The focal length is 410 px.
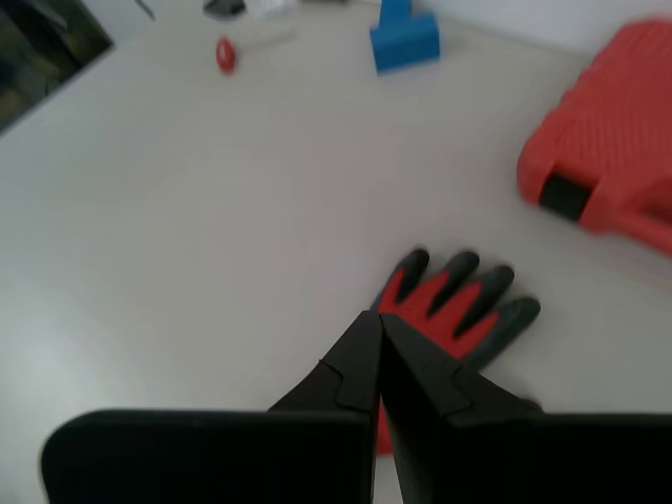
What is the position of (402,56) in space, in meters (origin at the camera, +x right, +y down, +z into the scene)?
(0.070, -0.230, 0.469)

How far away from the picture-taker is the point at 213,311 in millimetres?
388

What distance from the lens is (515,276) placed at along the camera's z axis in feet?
1.083

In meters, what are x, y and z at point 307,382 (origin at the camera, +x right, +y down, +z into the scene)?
(-0.006, 0.020, 0.065)

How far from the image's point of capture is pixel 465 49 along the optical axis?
470 mm

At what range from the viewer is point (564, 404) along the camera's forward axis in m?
0.281

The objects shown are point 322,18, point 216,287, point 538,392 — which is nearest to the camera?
point 538,392

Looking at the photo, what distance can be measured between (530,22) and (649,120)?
0.210 meters

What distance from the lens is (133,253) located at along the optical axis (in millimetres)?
445

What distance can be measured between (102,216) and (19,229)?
126 millimetres

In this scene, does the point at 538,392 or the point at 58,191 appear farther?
the point at 58,191

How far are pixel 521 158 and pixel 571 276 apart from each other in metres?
0.105

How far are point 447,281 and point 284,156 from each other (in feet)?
0.793

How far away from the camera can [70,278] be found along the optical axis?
17.75 inches

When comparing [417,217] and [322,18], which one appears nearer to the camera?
[417,217]

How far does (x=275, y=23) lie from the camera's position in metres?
0.585

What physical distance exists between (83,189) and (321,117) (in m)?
0.320

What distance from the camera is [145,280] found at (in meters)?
0.424

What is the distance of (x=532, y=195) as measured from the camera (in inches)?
13.70

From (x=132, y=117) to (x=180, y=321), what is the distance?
338 mm

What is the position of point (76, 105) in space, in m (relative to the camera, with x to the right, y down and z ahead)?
(-0.406, -0.226, 0.613)

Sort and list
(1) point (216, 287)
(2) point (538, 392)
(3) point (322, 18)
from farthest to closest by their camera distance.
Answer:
(3) point (322, 18), (1) point (216, 287), (2) point (538, 392)

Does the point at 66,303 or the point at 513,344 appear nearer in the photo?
the point at 513,344
